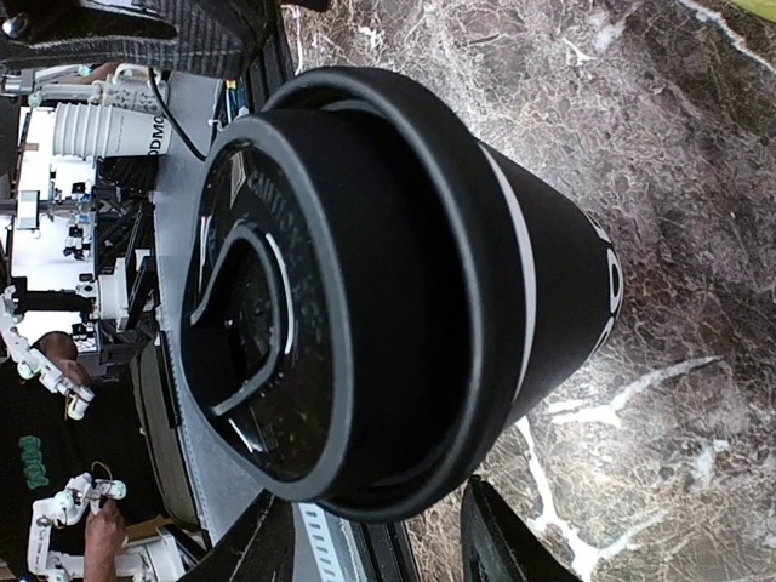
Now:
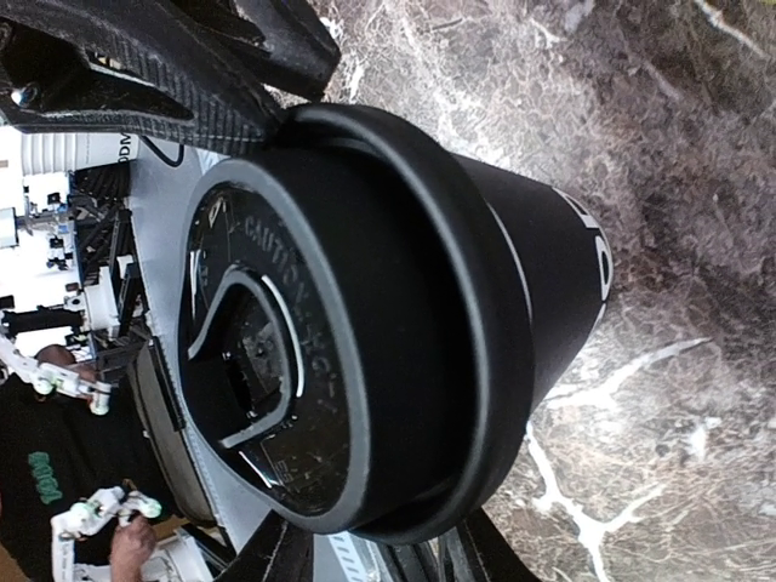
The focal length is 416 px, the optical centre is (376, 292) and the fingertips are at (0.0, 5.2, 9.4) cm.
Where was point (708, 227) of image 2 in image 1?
[724, 243]
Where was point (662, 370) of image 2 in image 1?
[671, 388]
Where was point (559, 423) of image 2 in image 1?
[562, 440]
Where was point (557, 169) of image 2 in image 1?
[579, 181]
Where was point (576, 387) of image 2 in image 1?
[583, 402]
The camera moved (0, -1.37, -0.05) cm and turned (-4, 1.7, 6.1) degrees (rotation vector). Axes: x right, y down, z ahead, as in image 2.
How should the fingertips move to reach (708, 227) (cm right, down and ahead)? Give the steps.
Match in image 1: (724, 243)
Lens distortion: too large to triangulate
Depth ≈ 10.4 cm
Right of the camera ≈ 10.8 cm
Down from the camera ≈ -2.1 cm
From the fingertips = (right, down, depth) - fingertips = (10.8, -2.1, 10.4) - (0.0, 5.2, 9.4) = (10.8, -7.3, 1.0) cm
If I closed now, would that point be between the fingertips? no
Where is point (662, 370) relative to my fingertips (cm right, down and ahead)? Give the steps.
Match in image 1: (671, 388)
Lens distortion: significant, but it mostly cancels in the depth
Without the rotation = (671, 388) rotated by (4, -1.7, -6.1) degrees = (656, 326)
Disparity in y = 326 - 370 = -44 px
Pixels from centre = 326 - 292 = 34 px
Depth = (focal length * move down - pixels from centre * move ahead) / disparity = (416 * (-1.37) - 34 * (-0.05)) / (-44) = (-569.92 - (-1.7)) / (-44) = -568.22 / (-44) = 12.9 cm
Right of the camera ≈ 10.7 cm
Down from the camera ≈ 2.9 cm
From the fingertips = (right, down, depth) - fingertips = (10.7, 2.9, 12.9) - (0.0, 5.2, 9.4) = (10.7, -2.3, 3.5) cm
If I closed now, would that point be between the fingertips? no
